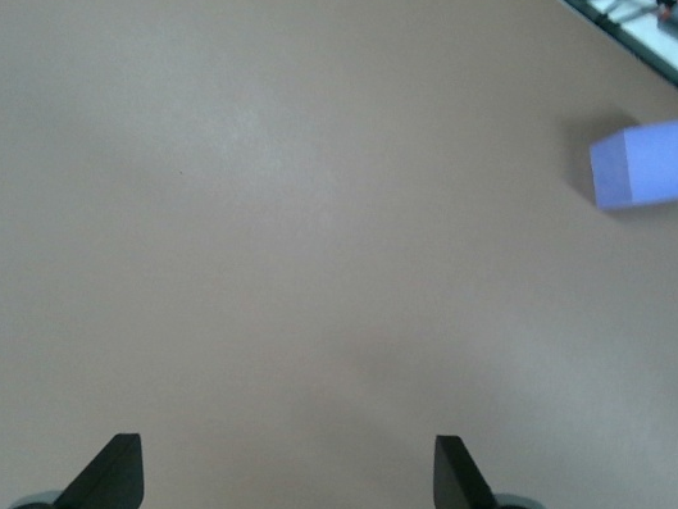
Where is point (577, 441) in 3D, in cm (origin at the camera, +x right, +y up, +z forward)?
(22.9, -18.0, 47.7)

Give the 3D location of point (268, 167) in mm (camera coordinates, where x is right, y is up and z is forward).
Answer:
(-69, 84, 484)

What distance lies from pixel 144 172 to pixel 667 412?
556mm

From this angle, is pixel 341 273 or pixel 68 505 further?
pixel 341 273

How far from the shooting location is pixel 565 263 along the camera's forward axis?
478 millimetres

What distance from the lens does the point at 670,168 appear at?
1.365 feet

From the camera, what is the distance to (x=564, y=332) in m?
0.48

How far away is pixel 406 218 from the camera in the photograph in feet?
1.58

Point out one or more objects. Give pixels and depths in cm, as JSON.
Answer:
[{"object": "loose purple cube", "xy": [650, 163], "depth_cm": 41.6}]

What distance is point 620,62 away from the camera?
47.7 cm

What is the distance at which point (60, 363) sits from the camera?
0.49 metres

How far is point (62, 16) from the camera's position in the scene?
19.22 inches

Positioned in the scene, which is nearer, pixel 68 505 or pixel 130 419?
pixel 68 505

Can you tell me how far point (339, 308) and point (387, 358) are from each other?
0.07 metres

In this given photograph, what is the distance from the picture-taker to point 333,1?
48.3 centimetres

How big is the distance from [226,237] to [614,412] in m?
0.41

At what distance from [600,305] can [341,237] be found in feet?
0.83
